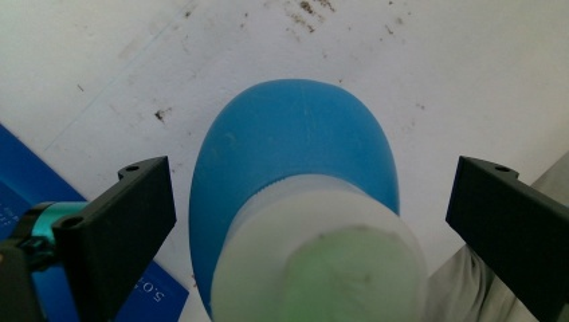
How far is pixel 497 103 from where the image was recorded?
0.781 ft

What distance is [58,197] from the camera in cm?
20.0

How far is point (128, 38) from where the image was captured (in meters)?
0.21

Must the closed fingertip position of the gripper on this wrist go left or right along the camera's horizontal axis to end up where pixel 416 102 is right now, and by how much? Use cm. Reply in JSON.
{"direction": "right", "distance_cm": 9.6}

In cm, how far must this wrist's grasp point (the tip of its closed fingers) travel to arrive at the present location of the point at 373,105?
14.0

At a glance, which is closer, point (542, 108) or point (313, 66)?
point (313, 66)

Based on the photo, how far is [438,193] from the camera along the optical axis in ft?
0.81

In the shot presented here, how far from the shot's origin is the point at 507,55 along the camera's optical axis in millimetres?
233

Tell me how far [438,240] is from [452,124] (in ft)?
0.33

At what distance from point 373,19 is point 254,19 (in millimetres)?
90

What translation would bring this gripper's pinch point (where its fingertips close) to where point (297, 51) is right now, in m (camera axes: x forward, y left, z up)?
(0.105, 0.000, 0.090)

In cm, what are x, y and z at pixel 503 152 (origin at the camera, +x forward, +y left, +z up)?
(24.6, -18.6, 0.8)

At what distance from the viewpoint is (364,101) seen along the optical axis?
22.8cm

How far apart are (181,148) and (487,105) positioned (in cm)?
24.8

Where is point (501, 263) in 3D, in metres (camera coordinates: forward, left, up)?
(0.079, -0.060, -0.028)

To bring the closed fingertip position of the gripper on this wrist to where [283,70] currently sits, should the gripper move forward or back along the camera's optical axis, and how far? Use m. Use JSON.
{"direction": "forward", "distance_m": 0.106}

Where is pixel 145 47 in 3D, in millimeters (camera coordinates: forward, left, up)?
(209, 100, 82)

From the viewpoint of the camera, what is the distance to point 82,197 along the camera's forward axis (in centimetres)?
21.9

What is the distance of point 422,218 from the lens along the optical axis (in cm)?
24.8

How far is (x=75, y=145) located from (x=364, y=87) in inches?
8.75

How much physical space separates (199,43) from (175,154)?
8.4 centimetres

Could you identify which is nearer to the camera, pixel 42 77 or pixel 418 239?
pixel 42 77

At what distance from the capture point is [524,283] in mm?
72

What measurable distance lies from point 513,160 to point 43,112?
14.74 inches

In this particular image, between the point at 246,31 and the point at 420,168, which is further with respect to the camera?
the point at 420,168
